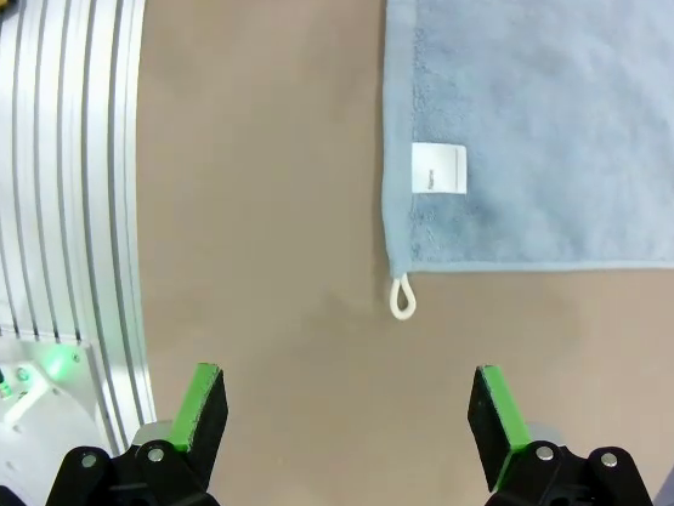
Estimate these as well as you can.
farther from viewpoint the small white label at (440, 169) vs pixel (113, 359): pixel (113, 359)
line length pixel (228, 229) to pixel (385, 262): 10.1cm
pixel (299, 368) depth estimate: 29.6cm
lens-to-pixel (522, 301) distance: 30.0cm
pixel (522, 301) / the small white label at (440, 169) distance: 11.8cm
